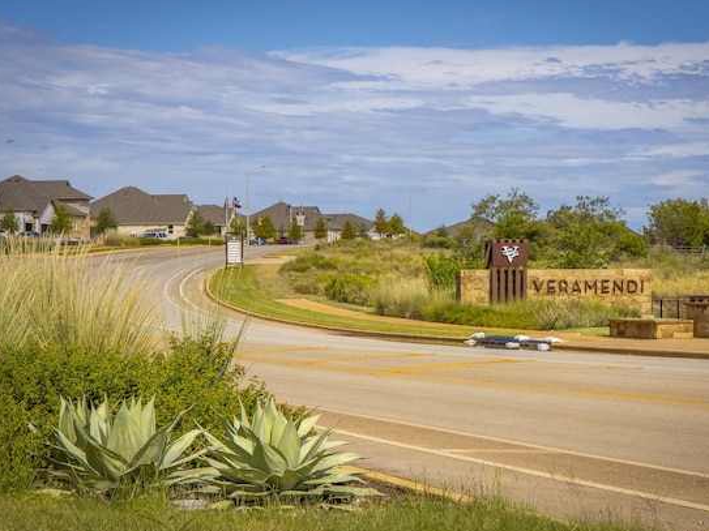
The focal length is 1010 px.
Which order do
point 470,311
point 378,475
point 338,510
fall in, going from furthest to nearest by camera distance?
point 470,311 > point 378,475 > point 338,510

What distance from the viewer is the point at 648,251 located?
71.4 metres

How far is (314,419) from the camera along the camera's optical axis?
324 inches

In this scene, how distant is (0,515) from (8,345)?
3.52 m

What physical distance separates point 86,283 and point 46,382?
2.56 meters

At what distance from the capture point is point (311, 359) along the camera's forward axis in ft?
71.3

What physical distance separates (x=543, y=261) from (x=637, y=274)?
16.4 m

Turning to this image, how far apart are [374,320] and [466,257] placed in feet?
37.2

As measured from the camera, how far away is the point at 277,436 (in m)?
7.67

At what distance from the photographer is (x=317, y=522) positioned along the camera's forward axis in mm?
6563

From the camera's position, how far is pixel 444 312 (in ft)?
111

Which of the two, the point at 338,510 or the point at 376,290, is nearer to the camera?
the point at 338,510

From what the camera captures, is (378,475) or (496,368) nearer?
(378,475)

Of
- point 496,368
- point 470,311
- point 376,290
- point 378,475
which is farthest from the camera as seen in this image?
point 376,290

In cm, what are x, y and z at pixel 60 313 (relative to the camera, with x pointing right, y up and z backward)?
(-319, -53, -1103)

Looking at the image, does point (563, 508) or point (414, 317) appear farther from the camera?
point (414, 317)

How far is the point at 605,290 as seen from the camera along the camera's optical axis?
34.4m

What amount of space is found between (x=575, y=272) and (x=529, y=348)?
1000 centimetres

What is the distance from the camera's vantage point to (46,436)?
27.5 ft

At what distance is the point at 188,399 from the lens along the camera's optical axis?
9250 mm

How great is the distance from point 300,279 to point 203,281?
531 centimetres

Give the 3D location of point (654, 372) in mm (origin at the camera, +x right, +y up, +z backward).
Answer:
(5583, -1991, -18700)

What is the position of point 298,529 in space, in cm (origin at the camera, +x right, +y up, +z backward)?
(-35, -165, -631)
